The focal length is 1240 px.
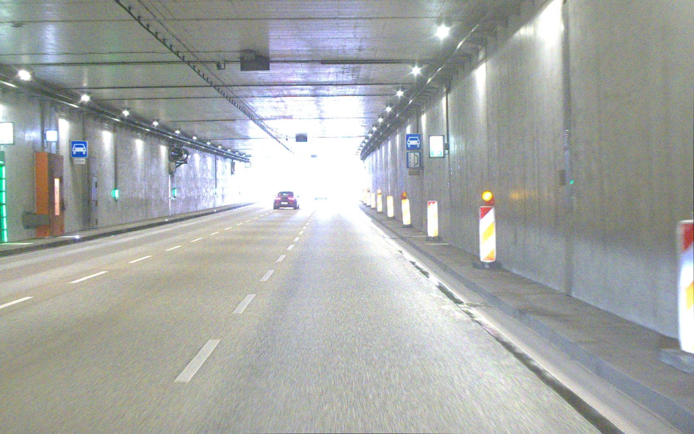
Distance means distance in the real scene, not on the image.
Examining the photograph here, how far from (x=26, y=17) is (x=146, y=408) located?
17.6m

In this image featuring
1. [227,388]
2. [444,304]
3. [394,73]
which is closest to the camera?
[227,388]

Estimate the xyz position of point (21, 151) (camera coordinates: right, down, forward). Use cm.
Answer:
(-934, -176, 3583)

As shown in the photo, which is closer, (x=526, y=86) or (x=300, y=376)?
(x=300, y=376)

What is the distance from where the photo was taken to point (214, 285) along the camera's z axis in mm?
20132

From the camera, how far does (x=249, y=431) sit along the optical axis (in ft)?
26.6

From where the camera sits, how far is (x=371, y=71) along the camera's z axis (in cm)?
3795

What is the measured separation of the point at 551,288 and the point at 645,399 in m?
8.33

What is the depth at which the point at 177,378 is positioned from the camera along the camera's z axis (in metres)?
10.5

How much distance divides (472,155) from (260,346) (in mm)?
18720

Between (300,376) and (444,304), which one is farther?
(444,304)

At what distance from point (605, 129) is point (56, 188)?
87.5 feet

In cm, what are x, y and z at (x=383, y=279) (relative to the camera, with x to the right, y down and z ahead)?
(69, 118, 2189)

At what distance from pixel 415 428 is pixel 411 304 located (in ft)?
30.1

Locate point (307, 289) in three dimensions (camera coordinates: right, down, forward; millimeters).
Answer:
(-598, 1206, 19638)

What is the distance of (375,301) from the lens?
1754cm

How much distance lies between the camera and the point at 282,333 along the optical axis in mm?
13663

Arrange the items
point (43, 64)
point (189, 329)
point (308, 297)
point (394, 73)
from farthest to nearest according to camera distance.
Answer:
point (394, 73), point (43, 64), point (308, 297), point (189, 329)

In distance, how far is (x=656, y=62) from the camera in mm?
12453

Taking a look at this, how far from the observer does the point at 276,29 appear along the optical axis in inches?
1074

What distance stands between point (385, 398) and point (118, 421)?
6.88 ft

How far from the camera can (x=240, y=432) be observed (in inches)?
316

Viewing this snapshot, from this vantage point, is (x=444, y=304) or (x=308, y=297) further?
(x=308, y=297)
